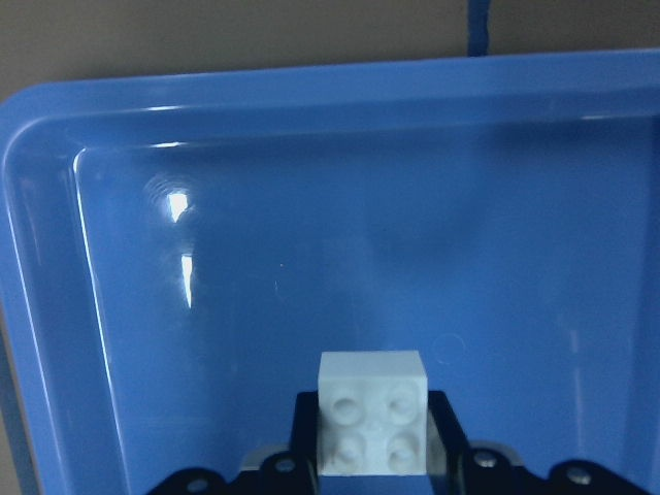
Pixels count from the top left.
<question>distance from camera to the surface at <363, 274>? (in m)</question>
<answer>0.211 metres</answer>
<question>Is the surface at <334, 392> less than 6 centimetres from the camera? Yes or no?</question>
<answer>no</answer>
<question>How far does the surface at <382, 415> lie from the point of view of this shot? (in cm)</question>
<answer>14.3 centimetres</answer>
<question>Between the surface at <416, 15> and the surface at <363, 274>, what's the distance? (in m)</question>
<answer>0.109 metres</answer>
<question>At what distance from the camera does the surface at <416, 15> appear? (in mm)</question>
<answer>192 millimetres</answer>
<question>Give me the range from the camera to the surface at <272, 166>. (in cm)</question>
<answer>20.0 centimetres</answer>
